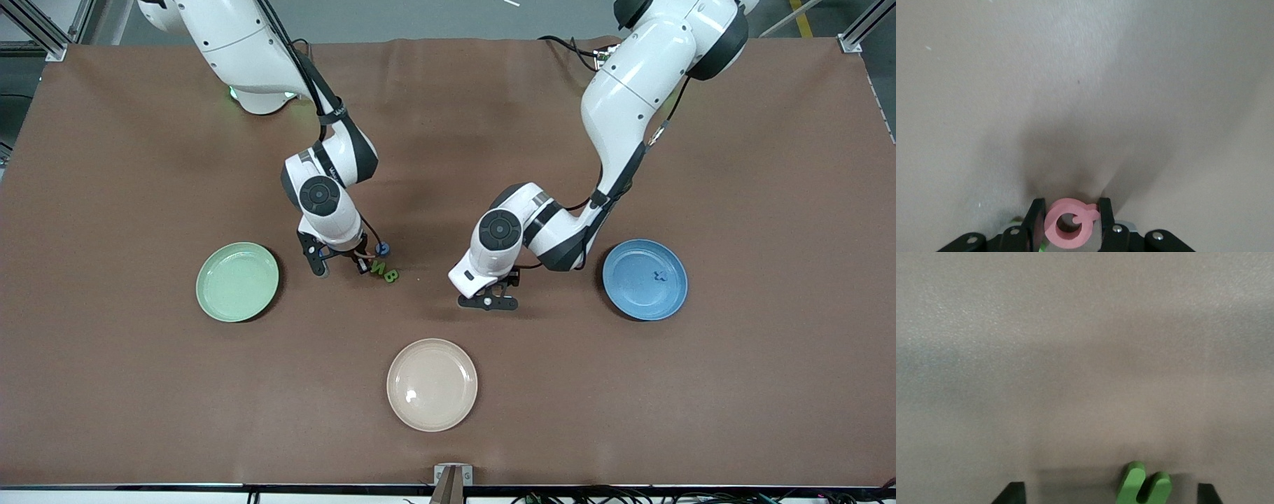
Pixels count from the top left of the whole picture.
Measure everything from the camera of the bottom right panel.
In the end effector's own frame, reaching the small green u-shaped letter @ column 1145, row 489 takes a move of 2 centimeters to the right, 1 centimeter up and 1 centimeter back.
